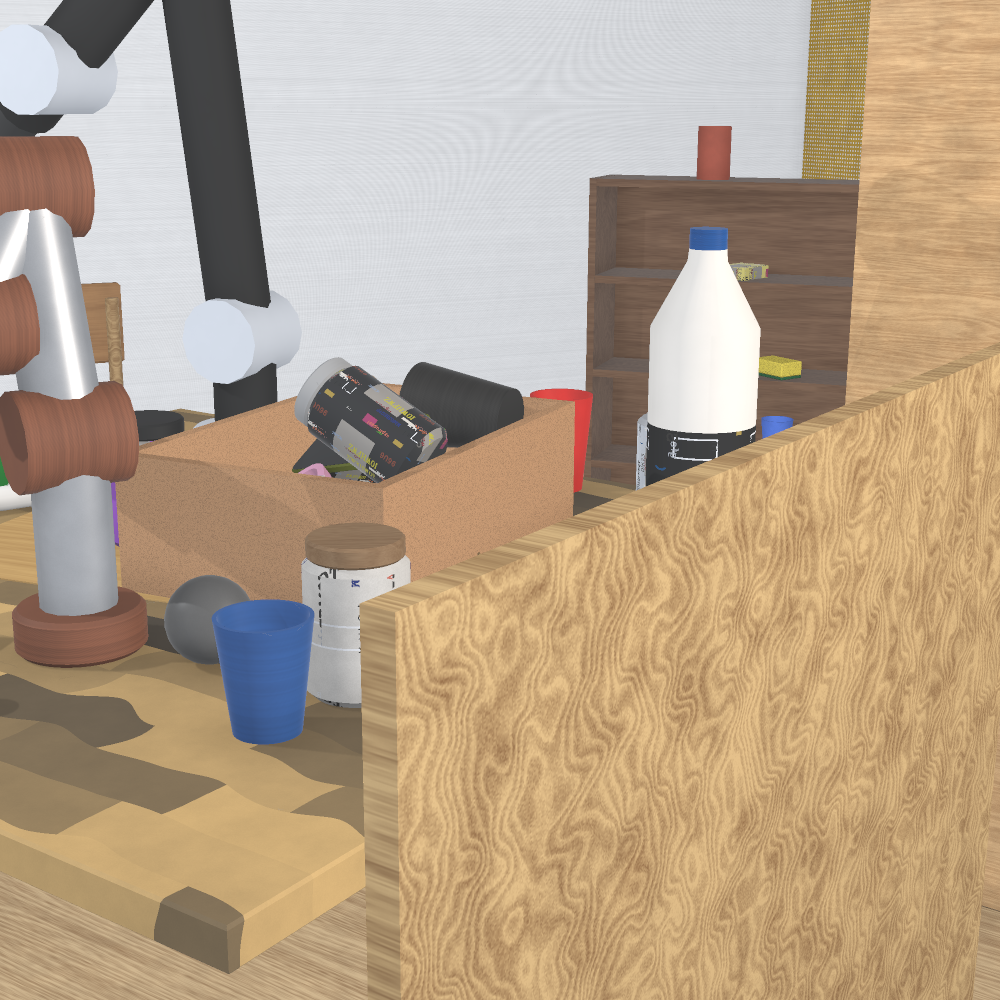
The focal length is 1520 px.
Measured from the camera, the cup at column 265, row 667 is ninety-eight centimetres away.
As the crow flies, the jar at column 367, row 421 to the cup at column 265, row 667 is thirty-five centimetres.
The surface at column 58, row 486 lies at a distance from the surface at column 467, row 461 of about thirty-five centimetres.
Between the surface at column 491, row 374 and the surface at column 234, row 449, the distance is three hundred ninety-three centimetres.
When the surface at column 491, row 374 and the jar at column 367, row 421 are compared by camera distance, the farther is the surface at column 491, row 374.
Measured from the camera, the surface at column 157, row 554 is one hundred twenty-eight centimetres away.
